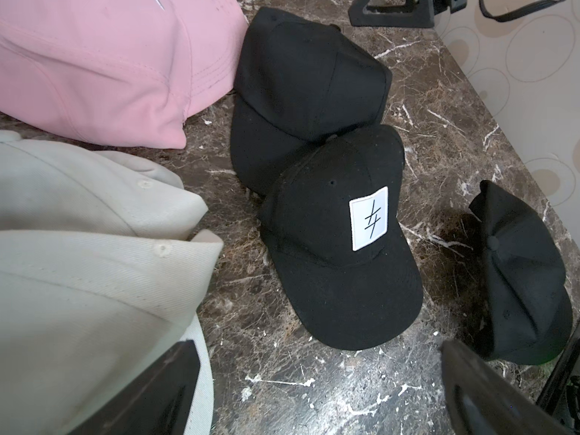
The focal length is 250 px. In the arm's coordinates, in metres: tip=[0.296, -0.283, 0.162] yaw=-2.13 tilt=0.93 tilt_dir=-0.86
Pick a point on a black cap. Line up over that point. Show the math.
Black cap: pixel (331, 233)
Where the gripper would land: (254, 337)
Error right in the image ≈ 0.054 m
Error up in the image ≈ 0.081 m
Image right, in the arm's axes = (cos(yaw), sin(yaw)) = (cos(-2.13), sin(-2.13)) = (-0.531, -0.848)
Image up, in the arm's axes = (-sin(yaw), cos(yaw)) = (0.848, -0.531)
Move = error right × image right + error up × image up = 0.054 × (-0.531, -0.848) + 0.081 × (0.848, -0.531) = (0.040, -0.089) m
New position = tip + move = (0.296, -0.283) + (0.040, -0.089) = (0.336, -0.372) m
Distance to move = √(0.040² + (-0.089)²) = 0.098 m
Already lined up (within 0.02 m)? 0.098 ≥ 0.02, so no
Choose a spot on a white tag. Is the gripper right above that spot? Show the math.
White tag: pixel (368, 208)
Where the gripper would land: (254, 337)
Error right in the image ≈ 0.087 m
Error up in the image ≈ 0.104 m
Image right, in the arm's axes = (cos(yaw), sin(yaw)) = (cos(-2.13), sin(-2.13)) = (-0.531, -0.848)
Image up, in the arm's axes = (-sin(yaw), cos(yaw)) = (0.848, -0.531)
Move = error right × image right + error up × image up = 0.087 × (-0.531, -0.848) + 0.104 × (0.848, -0.531) = (0.042, -0.129) m
New position = tip + move = (0.296, -0.283) + (0.042, -0.129) = (0.338, -0.412) m
Distance to move = √(0.042² + (-0.129)²) = 0.136 m
Lined up (within 0.02 m)? 0.136 ≥ 0.02, so no
